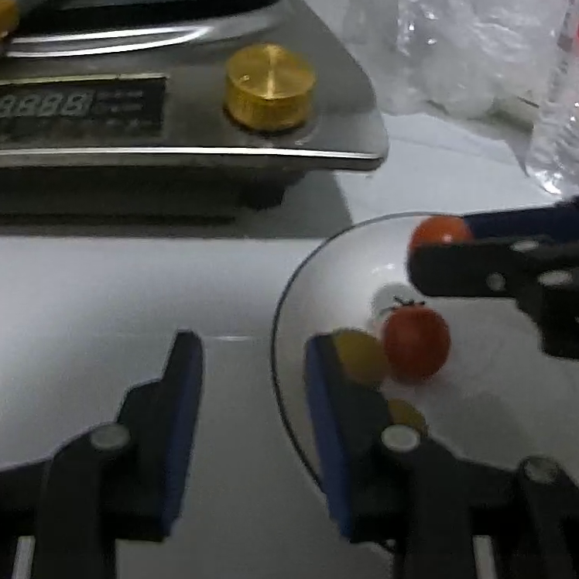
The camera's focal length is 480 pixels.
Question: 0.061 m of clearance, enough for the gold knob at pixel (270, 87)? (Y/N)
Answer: Y.

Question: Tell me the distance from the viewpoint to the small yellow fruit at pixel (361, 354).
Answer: 0.157 m.

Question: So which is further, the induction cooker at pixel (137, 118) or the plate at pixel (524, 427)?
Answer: The induction cooker.

